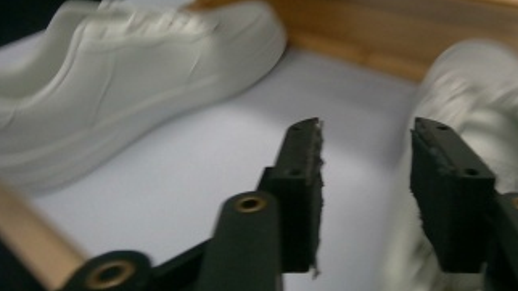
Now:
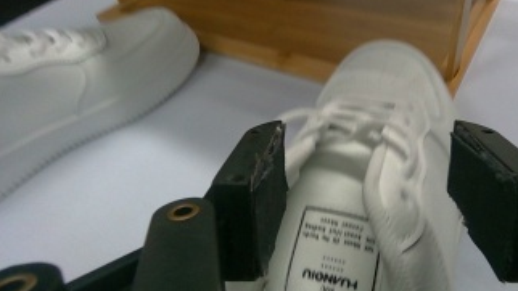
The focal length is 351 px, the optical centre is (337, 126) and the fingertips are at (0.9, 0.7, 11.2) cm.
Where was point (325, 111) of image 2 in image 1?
[453, 86]
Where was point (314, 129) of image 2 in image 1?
[459, 93]
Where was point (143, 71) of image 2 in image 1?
[244, 54]
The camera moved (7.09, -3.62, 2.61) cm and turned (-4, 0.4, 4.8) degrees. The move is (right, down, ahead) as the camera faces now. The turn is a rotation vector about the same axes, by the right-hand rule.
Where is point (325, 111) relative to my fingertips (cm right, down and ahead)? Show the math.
In image 1: (453, 86)
Lens distortion: small
Without the rotation = (453, 86) rotated by (4, -0.4, -4.8) degrees = (447, 51)
Parallax in x = 447 - 325 = 122 px
Pixels from centre = 447 - 337 = 110 px
Depth = (focal length × move right - pixels from centre × move ahead) / parallax = (351 × 7.09 - 110 × 2.61) / 122 = (2488.59 - 287.1) / 122 = 2201.49 / 122 = 18.0 cm
Right of the camera = (x - centre x) × depth / focal length = (325 - 337) × 18.0 / 351 = -0.6 cm
Down from the camera = (y - centre y) × depth / focal length = (111 - 126) × 18.0 / 351 = -0.8 cm
From the fingertips = (right, down, depth) - fingertips = (-0.6, -0.8, 18.0) - (0.9, 0.7, 11.2) = (-1.5, -1.5, 6.8) cm
Between the fingers? no
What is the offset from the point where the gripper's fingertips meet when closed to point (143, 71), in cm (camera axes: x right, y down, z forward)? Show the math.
In image 1: (244, 54)
Lens distortion: small
Without the rotation = (244, 54) rotated by (4, -0.4, -4.8) degrees = (233, 36)
Parallax in x = 233 - 143 = 90 px
Pixels from centre = 233 - 337 = -104 px
Depth = (focal length × move right - pixels from centre × move ahead) / parallax = (351 × 7.09 - (-104) × 2.61) / 90 = (2488.59 - (-271.44)) / 90 = 2760.03 / 90 = 30.7 cm
Right of the camera = (x - centre x) × depth / focal length = (143 - 337) × 30.7 / 351 = -17.0 cm
Down from the camera = (y - centre y) × depth / focal length = (71 - 126) × 30.7 / 351 = -4.8 cm
From the fingertips = (right, down, depth) - fingertips = (-17.0, -4.8, 30.7) - (0.9, 0.7, 11.2) = (-17.9, -5.5, 19.5) cm
Between the fingers? no
